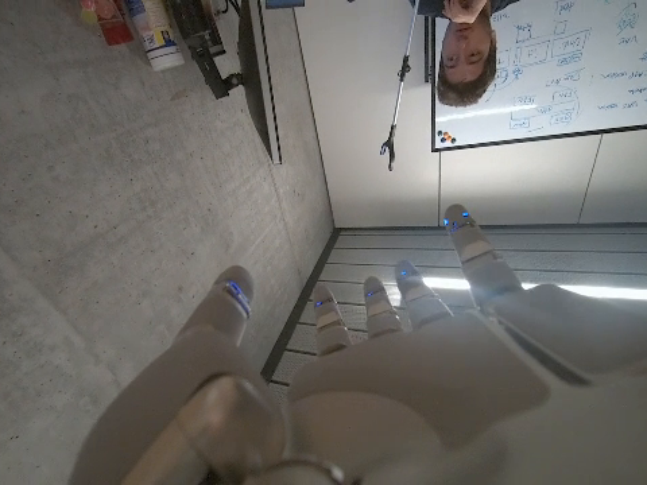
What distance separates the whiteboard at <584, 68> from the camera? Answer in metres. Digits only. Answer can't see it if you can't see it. 1.51
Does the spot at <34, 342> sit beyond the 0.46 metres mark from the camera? yep
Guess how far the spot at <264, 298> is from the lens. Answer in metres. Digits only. 1.68
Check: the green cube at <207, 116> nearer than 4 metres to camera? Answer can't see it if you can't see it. can't see it
